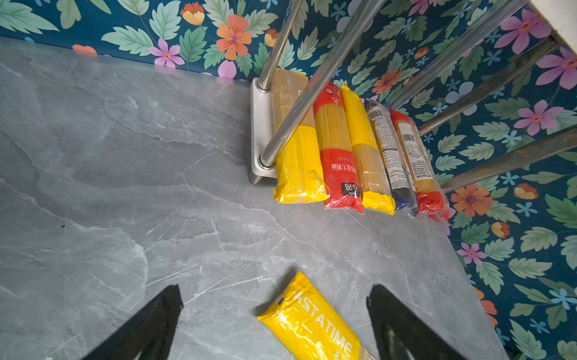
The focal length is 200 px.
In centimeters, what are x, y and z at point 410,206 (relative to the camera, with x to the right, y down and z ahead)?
(26.1, 4.7, 39.9)

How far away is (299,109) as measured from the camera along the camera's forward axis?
8.94 inches

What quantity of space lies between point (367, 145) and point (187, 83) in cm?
37.8

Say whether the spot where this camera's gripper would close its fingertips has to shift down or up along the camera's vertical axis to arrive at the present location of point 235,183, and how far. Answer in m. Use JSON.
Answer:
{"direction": "up", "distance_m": 0.046}

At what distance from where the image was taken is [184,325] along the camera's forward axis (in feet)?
0.84

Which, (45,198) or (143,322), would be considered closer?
(143,322)

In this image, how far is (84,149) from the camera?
0.29 metres

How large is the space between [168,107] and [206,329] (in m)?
0.34

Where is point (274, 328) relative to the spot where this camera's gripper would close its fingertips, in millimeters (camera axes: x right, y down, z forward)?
(-6, 144, 187)

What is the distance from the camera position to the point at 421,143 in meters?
0.51

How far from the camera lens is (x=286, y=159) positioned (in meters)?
0.31

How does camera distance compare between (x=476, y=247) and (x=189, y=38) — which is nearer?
(x=189, y=38)

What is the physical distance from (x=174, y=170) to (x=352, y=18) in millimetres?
301

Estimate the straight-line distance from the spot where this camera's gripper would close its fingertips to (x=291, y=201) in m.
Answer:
0.21

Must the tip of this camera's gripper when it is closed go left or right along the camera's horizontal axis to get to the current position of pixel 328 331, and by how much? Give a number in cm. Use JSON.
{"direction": "right", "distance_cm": 7.2}

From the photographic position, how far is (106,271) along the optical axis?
24.5 centimetres

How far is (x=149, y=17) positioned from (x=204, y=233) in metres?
0.35

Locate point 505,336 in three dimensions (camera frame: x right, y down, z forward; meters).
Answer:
(0.606, 0.390, 0.538)

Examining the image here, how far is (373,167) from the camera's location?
385mm

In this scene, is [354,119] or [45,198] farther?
[354,119]

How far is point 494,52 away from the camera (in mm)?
519

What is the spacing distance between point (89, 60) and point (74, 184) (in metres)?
0.22

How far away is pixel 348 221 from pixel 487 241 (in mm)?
451

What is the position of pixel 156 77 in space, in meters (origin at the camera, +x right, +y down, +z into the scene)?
(-0.231, -0.182, 0.381)

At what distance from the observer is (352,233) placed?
432mm

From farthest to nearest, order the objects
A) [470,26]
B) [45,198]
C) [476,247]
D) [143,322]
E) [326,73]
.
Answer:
[476,247]
[470,26]
[45,198]
[326,73]
[143,322]

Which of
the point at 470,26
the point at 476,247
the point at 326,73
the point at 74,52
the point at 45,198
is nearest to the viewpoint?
the point at 326,73
